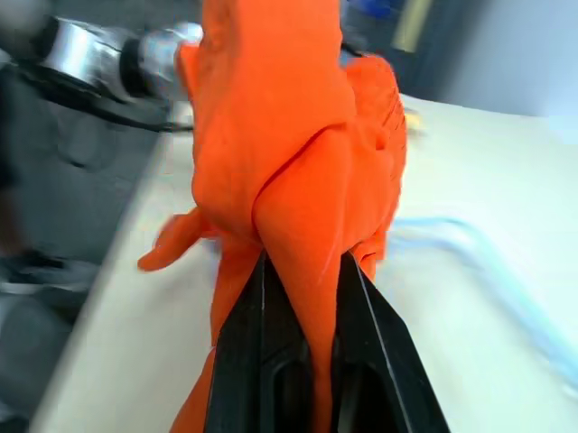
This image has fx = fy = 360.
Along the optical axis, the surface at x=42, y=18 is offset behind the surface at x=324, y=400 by 23.7 cm.
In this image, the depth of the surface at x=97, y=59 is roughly 32.7 cm.
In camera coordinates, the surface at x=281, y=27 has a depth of 8.2 cm.
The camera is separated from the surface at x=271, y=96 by 7.3 cm.
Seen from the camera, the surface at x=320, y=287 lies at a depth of 6.1 cm.
